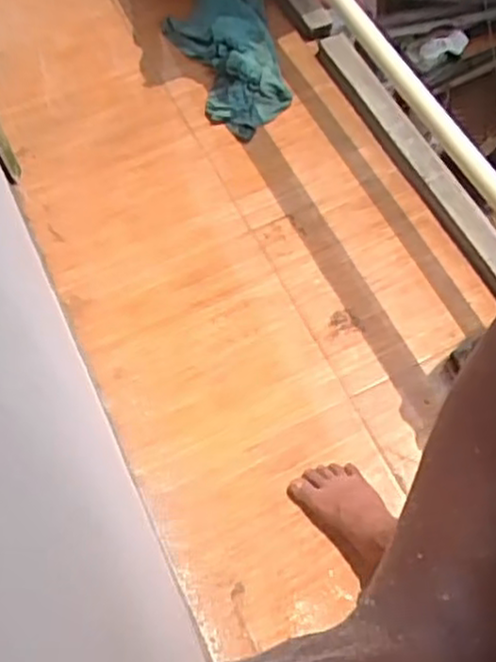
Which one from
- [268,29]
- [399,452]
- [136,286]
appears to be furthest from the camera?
[268,29]

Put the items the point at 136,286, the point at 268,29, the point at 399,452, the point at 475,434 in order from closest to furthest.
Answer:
the point at 475,434 < the point at 399,452 < the point at 136,286 < the point at 268,29

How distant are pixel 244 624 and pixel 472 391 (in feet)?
2.92

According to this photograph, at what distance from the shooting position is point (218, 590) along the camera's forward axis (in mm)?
1165

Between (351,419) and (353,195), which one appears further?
(353,195)

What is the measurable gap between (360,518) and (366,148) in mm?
766

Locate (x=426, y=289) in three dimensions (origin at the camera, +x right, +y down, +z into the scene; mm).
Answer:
(339, -80, 1387)

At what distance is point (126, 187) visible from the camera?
57.78 inches

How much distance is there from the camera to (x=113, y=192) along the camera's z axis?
1457 mm

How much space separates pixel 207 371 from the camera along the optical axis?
4.288 ft

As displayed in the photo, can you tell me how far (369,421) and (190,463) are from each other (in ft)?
1.03

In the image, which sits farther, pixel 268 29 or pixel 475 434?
pixel 268 29

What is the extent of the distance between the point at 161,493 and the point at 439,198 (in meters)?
0.81

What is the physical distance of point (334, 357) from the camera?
1.32 meters

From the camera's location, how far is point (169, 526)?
1198 mm

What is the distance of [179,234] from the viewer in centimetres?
144.3

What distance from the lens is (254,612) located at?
115.0cm

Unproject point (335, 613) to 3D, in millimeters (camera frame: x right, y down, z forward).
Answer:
(135, 437, 1157)

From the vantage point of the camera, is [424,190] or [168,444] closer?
[168,444]

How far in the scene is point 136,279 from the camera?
1391mm

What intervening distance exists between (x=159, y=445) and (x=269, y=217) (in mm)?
499

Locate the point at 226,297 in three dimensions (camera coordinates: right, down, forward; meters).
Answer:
(-0.039, -0.062, 1.365)

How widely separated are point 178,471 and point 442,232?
70.1 centimetres
